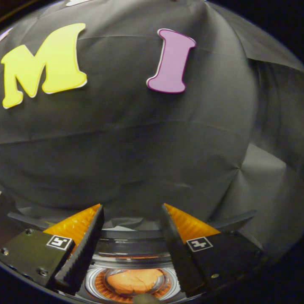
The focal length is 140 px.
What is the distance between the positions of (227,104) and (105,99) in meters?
0.40

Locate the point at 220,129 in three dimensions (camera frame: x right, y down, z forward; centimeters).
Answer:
(24.6, -9.2, 43.7)

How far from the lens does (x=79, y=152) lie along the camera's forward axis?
0.43 meters

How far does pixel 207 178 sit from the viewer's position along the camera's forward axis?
54.3cm

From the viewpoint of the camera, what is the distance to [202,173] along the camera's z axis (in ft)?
1.77

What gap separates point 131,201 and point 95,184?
196mm

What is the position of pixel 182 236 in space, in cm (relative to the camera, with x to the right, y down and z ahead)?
(2.5, 7.2, 8.2)

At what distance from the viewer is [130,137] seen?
45.5 cm

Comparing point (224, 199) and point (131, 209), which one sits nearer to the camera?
point (224, 199)

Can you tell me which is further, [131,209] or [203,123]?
[131,209]

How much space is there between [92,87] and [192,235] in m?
0.43

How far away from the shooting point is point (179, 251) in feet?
0.21

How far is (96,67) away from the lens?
0.947ft

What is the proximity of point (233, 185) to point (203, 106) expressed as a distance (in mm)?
387

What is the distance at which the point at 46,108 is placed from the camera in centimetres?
31.3

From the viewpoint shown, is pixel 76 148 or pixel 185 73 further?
pixel 76 148

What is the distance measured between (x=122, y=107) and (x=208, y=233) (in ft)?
1.33

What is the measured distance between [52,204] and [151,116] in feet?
2.36

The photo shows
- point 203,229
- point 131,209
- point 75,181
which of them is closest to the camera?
point 203,229

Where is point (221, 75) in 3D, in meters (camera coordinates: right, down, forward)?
(0.244, -0.293, 0.337)

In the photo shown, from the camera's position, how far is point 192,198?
1.914 ft

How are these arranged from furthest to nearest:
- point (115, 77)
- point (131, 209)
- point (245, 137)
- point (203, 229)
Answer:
point (131, 209), point (245, 137), point (115, 77), point (203, 229)

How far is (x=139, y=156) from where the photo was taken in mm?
506
